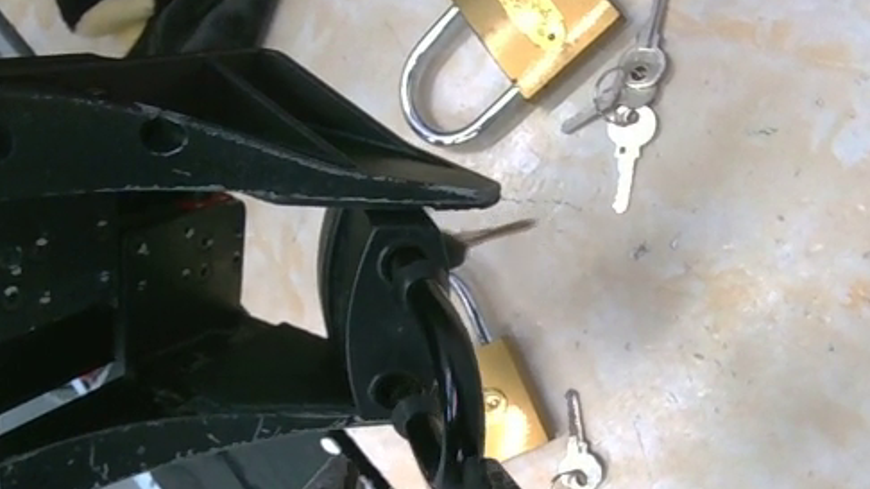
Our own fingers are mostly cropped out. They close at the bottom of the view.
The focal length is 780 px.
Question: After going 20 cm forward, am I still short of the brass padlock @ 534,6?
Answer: yes

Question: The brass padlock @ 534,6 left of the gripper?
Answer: no

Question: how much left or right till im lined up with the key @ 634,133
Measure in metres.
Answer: 0.085 m right

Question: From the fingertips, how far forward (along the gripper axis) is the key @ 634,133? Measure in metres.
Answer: 0.195 m

